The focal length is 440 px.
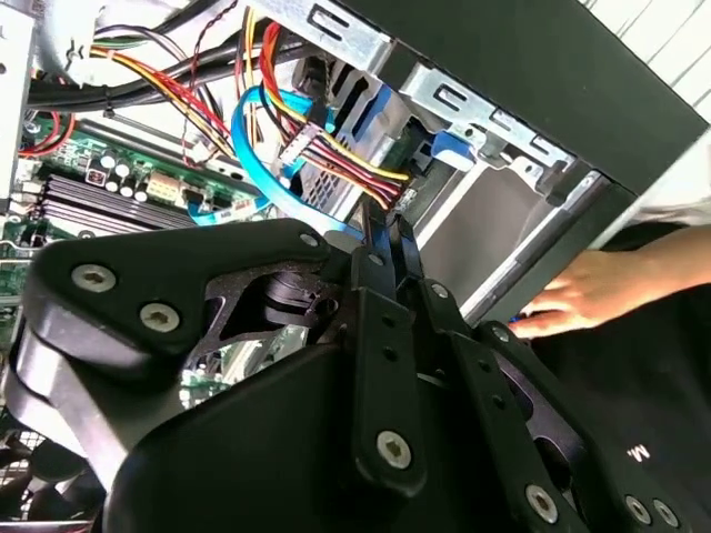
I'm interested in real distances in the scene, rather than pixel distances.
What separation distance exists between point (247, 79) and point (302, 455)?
195 millimetres

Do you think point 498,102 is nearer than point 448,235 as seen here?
Yes

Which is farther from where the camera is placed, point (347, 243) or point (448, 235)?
point (448, 235)

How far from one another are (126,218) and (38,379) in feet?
0.859

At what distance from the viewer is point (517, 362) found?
0.370 ft

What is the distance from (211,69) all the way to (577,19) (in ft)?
0.540

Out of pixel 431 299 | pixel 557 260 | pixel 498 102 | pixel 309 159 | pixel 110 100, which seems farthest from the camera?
pixel 110 100

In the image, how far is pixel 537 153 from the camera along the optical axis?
0.167 metres

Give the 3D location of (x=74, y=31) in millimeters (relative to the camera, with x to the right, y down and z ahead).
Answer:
(-128, -107, 199)

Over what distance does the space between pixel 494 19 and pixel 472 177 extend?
69 millimetres

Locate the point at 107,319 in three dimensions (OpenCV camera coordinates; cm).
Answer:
(-3.7, 0.8, 6.5)

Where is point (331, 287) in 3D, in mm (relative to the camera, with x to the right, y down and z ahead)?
(-6, 6, 113)

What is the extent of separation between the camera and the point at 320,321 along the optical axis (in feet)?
0.370

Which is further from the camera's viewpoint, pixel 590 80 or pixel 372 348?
pixel 590 80

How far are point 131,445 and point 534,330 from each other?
45.4cm

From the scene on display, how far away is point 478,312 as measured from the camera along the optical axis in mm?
220

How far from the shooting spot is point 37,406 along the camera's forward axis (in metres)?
0.080

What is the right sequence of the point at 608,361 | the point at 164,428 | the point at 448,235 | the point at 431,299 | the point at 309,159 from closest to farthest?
the point at 164,428
the point at 431,299
the point at 309,159
the point at 448,235
the point at 608,361

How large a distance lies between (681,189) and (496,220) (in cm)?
69.6

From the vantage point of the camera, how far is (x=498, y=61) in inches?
5.31

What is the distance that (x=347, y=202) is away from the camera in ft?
0.625

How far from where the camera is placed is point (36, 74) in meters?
0.207

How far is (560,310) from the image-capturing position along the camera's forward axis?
451mm
